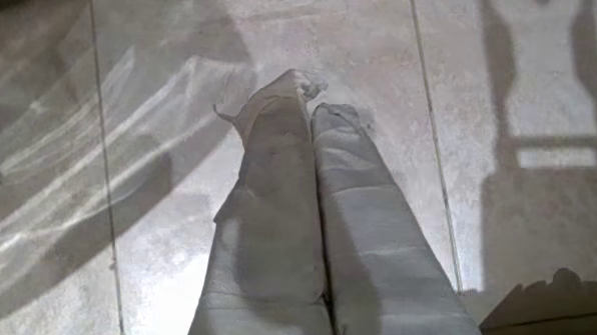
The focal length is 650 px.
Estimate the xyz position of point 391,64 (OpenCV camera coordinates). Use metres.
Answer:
(0.089, -0.101, 0.645)

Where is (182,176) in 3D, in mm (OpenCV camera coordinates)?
(-110, 8, 612)

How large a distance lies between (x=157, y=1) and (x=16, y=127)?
0.183 meters

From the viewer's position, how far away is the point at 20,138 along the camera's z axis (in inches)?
23.70

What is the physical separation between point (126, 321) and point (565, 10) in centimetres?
52.1

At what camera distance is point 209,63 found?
2.066 ft

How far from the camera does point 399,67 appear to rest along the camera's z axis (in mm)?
646

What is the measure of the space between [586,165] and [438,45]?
0.181 m

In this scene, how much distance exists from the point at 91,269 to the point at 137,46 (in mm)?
217

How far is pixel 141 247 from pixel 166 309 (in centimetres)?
6.1

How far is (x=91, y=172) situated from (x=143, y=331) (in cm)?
15.5

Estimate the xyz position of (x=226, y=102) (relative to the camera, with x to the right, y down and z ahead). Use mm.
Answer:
(-70, -63, 627)

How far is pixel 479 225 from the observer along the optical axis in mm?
629

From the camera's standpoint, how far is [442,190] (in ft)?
2.071

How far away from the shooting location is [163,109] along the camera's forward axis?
619 mm

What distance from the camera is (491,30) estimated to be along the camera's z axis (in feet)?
2.160

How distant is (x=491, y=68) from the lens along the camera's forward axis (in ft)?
2.141

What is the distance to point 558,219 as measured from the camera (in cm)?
63.6
